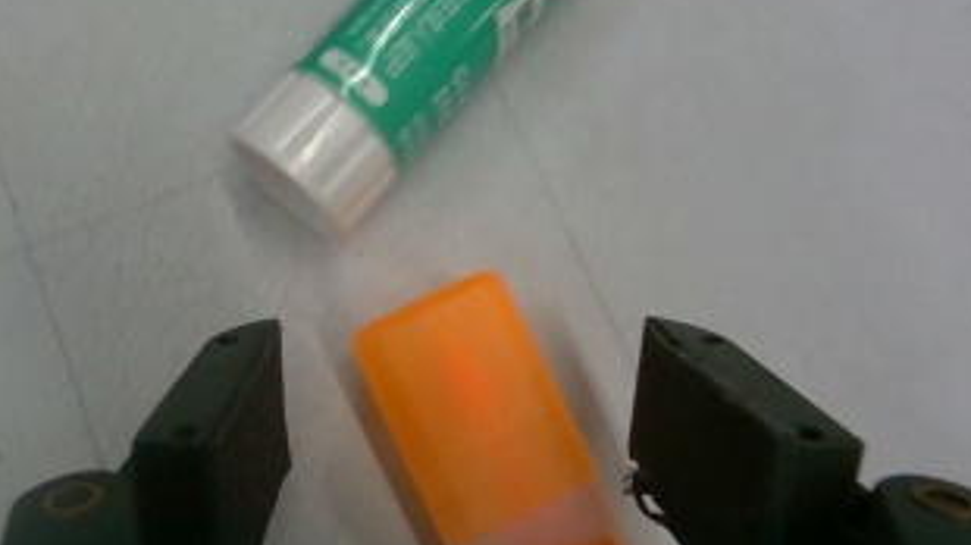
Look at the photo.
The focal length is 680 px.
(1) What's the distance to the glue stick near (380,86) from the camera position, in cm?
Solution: 10
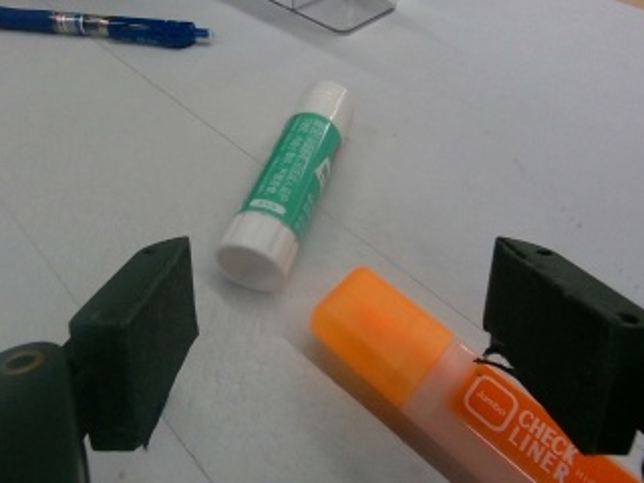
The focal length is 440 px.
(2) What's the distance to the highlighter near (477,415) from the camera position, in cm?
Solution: 11
